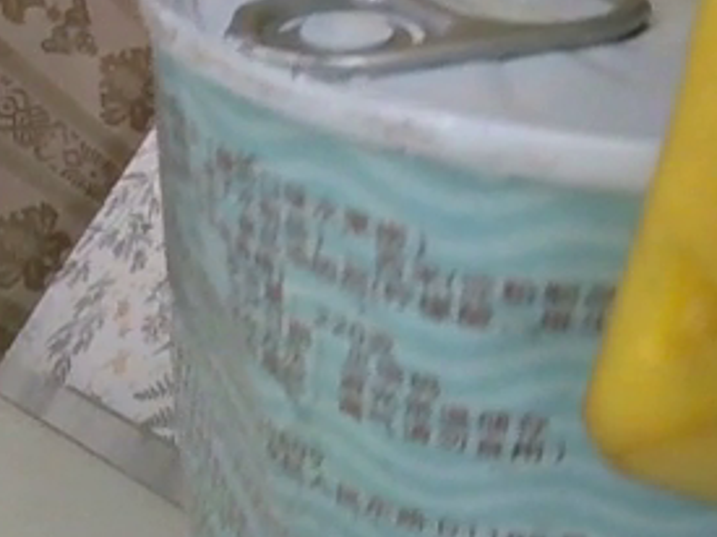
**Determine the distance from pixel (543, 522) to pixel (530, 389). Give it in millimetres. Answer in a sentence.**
The straight-line distance between pixel (543, 522) and pixel (530, 389) is 11 mm.

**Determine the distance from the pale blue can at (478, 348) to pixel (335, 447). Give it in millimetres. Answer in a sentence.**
The straight-line distance between the pale blue can at (478, 348) and pixel (335, 447) is 15 mm.

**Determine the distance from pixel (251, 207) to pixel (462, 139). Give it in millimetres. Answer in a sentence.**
The straight-line distance between pixel (251, 207) and pixel (462, 139) is 17 mm.

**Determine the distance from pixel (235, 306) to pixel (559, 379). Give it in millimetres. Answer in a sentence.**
The straight-line distance between pixel (235, 306) and pixel (559, 379) is 24 mm.

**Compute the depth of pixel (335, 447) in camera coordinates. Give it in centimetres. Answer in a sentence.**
Looking through the camera, pixel (335, 447) is about 7.1 cm away.

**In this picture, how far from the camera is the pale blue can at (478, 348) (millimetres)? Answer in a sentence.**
The camera is separated from the pale blue can at (478, 348) by 62 mm.

